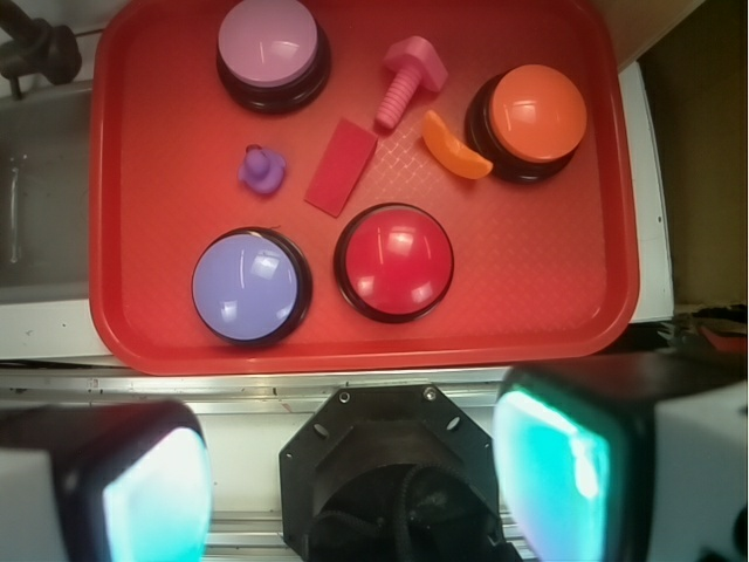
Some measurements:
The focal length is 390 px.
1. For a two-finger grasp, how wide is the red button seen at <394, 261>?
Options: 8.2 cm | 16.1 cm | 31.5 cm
8.2 cm
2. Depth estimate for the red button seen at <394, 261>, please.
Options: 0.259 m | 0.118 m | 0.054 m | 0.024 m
0.259 m
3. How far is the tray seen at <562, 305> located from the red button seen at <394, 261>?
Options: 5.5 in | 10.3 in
5.5 in
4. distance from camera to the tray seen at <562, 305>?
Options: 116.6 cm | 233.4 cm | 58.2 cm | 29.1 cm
29.1 cm
